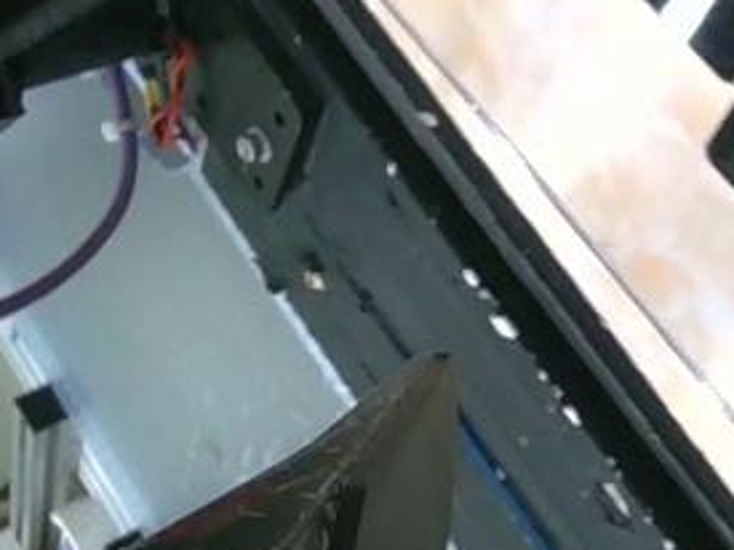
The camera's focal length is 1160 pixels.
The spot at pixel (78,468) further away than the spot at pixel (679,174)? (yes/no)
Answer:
Yes.
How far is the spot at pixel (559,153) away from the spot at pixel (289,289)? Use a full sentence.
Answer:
Measured point to point, the spot at pixel (559,153) and the spot at pixel (289,289) are 18.3 cm apart.
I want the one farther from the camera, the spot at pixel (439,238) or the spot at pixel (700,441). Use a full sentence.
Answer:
Of the spot at pixel (439,238) and the spot at pixel (700,441), the camera is farther from the spot at pixel (439,238).
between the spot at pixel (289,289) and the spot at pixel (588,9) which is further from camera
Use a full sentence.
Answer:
Of the spot at pixel (289,289) and the spot at pixel (588,9), the one sitting further away is the spot at pixel (289,289).
